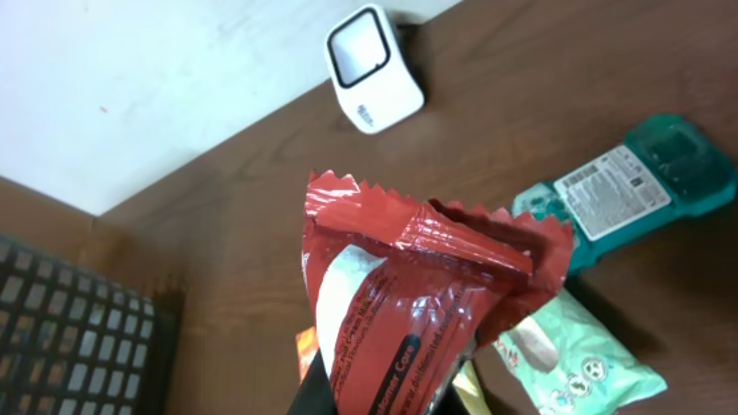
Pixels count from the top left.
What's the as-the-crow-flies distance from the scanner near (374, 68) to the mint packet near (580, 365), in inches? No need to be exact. Around 14 in.
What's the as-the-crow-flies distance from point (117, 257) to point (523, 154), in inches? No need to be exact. Around 30 in.
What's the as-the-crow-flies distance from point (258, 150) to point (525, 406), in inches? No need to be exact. Around 21 in.
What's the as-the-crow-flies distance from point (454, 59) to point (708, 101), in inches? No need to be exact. Around 10 in.
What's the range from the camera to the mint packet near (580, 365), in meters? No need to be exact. Depth: 0.27 m.
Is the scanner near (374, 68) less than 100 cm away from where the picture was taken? Yes.
